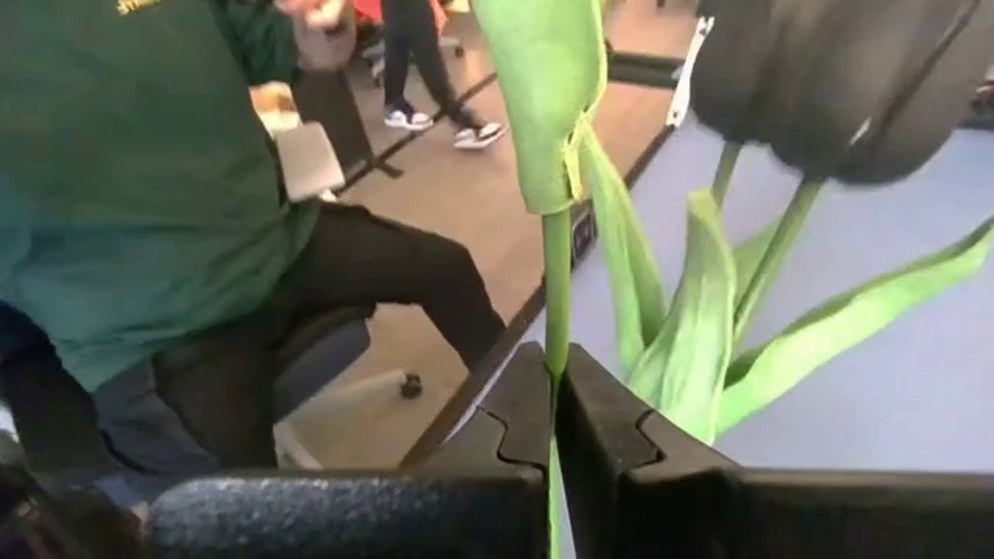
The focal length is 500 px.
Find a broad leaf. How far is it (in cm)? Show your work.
Position in the image: (864, 309)
Edge pixels: (838, 297), (865, 339)
Apparent size = √((865 − 838)² + (339 − 297)²) = 50 px
True size ≈ 1.2 cm
Distance = focal length × true size / apparent size = 500 × 1.2 / 50 = 12.0 cm
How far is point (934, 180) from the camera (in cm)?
55.3
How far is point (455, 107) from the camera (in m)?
2.718
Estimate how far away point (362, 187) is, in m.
2.260
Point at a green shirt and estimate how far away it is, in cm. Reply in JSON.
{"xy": [152, 233], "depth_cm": 59.5}
